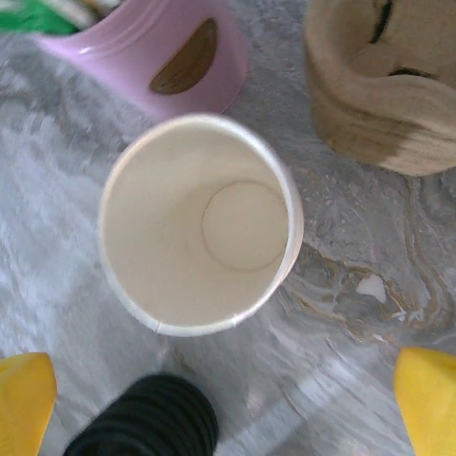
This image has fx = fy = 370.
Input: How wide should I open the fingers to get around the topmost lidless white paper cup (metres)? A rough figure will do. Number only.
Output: 0.09
